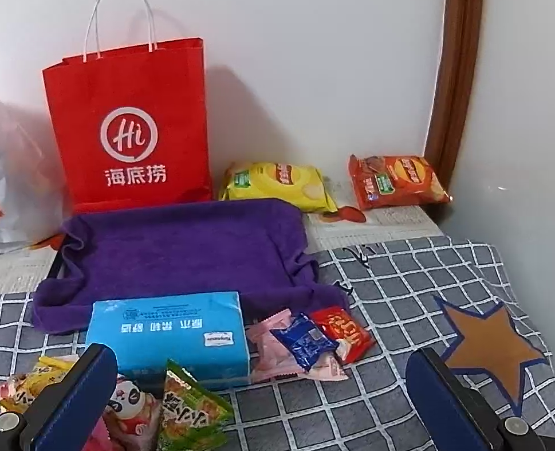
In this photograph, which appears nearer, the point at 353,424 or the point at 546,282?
the point at 353,424

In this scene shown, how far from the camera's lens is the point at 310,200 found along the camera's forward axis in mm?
570

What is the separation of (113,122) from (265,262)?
28.6 centimetres

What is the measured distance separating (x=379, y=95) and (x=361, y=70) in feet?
0.21

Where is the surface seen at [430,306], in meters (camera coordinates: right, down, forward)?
(0.199, 0.102, 0.416)

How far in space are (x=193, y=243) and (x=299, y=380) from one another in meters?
0.26

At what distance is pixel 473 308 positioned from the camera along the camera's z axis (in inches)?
16.44

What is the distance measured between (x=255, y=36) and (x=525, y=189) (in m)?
0.52

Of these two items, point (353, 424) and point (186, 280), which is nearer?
point (353, 424)

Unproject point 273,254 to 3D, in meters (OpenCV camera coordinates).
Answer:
(-0.005, 0.039, 0.476)

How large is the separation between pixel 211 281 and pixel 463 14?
25.81 inches

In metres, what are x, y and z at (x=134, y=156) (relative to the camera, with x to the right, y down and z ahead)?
(-0.203, -0.101, 0.473)

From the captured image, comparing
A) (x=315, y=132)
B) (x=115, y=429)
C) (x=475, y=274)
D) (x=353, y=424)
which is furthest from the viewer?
(x=315, y=132)

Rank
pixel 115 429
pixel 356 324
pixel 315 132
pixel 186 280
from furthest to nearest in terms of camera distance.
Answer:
pixel 315 132 > pixel 186 280 > pixel 356 324 > pixel 115 429

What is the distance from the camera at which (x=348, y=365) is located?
1.132 feet

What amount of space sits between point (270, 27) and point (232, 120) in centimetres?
17.8

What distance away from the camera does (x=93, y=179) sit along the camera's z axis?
47.8 cm

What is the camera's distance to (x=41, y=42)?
43.2cm

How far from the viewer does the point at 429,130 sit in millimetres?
687

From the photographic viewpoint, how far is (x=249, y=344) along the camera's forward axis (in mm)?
360

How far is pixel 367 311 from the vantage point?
1.331ft

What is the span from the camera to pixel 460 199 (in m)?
0.67

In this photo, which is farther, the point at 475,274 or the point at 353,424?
the point at 475,274
